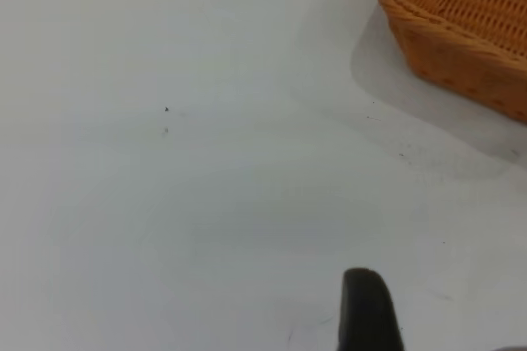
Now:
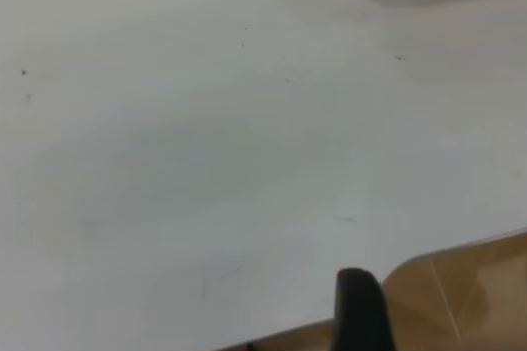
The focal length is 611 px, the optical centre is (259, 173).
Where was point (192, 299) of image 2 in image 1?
[278, 341]
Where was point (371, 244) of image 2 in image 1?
[463, 325]
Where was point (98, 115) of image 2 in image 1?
[223, 157]
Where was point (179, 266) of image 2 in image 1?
[271, 307]
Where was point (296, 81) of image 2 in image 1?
[410, 157]
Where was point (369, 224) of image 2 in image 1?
[464, 305]
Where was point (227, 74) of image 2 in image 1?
[345, 140]
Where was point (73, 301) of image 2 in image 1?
[169, 319]
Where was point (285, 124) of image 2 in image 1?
[393, 194]
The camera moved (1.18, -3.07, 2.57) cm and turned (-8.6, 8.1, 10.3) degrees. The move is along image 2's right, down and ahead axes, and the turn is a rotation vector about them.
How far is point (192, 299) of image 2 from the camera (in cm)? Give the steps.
Match in image 1: (278, 341)
Lens distortion: small
Corrected for the turn = (278, 341) rotated by (8.6, -8.1, -10.3) degrees = (213, 248)
Shift in y = 248 - 299 = -51 px
Pixels from centre = 248 - 173 = 75 px
Depth = (focal length * move down - pixels from centre * move ahead) / shift = (611 * (-3.07) - 75 * 2.57) / (-51) = (-1875.77 - 192.75) / (-51) = -2068.52 / (-51) = 40.6 cm
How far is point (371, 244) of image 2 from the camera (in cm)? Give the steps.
Match in image 1: (463, 325)
Lens distortion: small
Corrected for the turn = (463, 325) rotated by (8.6, -8.1, -10.3) degrees = (382, 198)
Shift in y = 198 - 244 = -46 px
Pixels from centre = 198 - 173 = 25 px
Depth = (focal length * move down - pixels from centre * move ahead) / shift = (611 * (-3.07) - 25 * 2.57) / (-46) = (-1875.77 - 64.25) / (-46) = -1940.02 / (-46) = 42.2 cm
